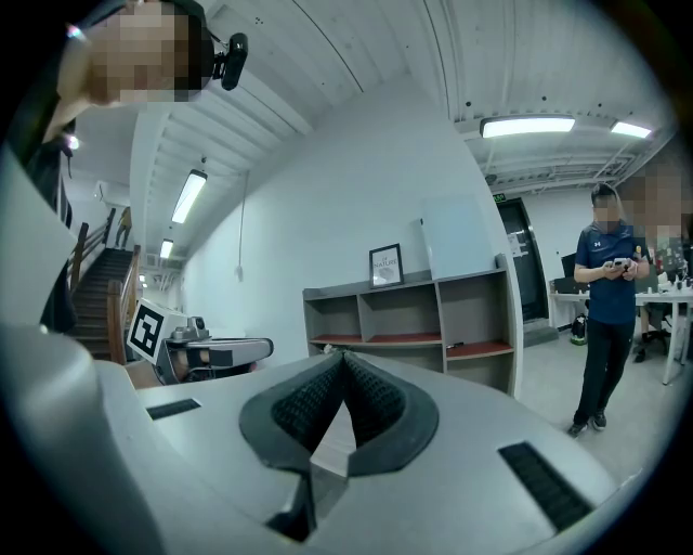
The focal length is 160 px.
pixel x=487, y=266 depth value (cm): 49
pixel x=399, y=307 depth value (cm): 71
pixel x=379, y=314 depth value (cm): 75
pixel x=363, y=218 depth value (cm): 85
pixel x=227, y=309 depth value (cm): 158
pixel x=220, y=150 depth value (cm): 125
